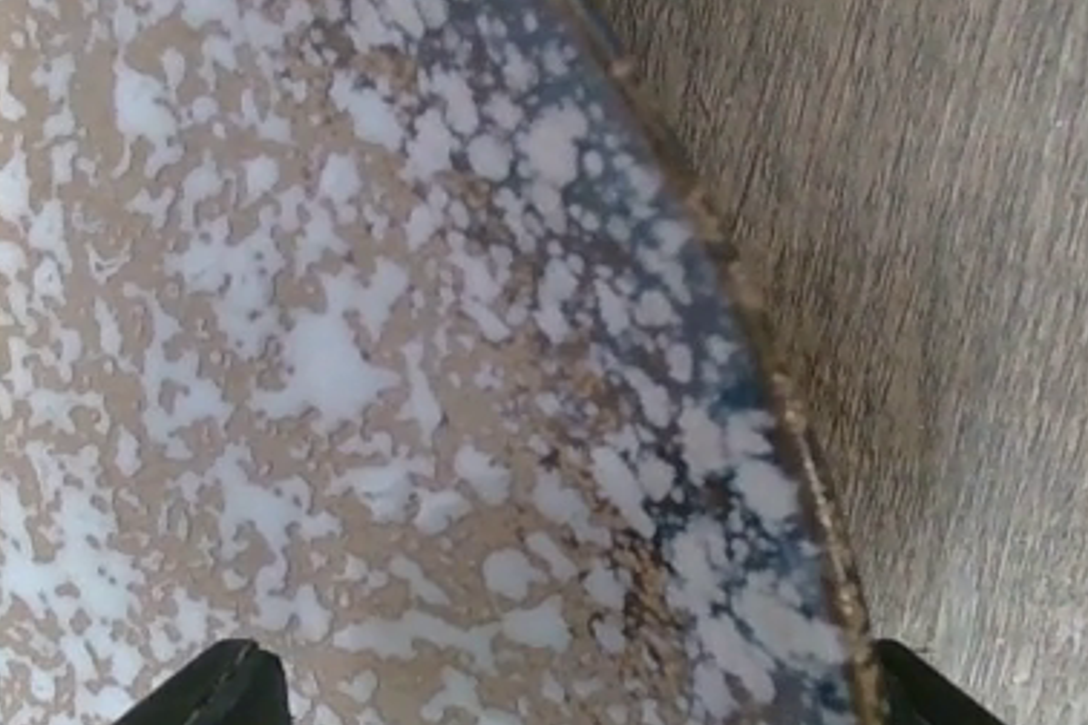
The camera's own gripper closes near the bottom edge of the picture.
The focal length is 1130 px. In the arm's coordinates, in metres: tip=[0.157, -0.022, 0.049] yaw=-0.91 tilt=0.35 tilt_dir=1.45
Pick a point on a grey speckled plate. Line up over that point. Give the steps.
Grey speckled plate: at (162, 243)
Going straight down, the gripper lands at: (583, 658)
Gap right in the image ≈ -0.049 m
Gap up in the image ≈ 0.035 m
Image right, in the arm's axes = (cos(yaw), sin(yaw)) = (cos(-0.91), sin(-0.91)) = (0.614, -0.790)
Image up, in the arm's axes = (-sin(yaw), cos(yaw)) = (0.790, 0.614)
Move = gap right · image right + gap up · image up = -0.049 · (0.614, -0.790) + 0.035 · (0.790, 0.614) = (-0.002, 0.060) m
Goal = tip + move = (0.157, -0.022) + (-0.002, 0.060) = (0.155, 0.038) m
Length of the move = √((-0.002)² + 0.060²) = 0.060 m
Lined up to begin with (within 0.02 m)? 0.060 ≥ 0.02, so no
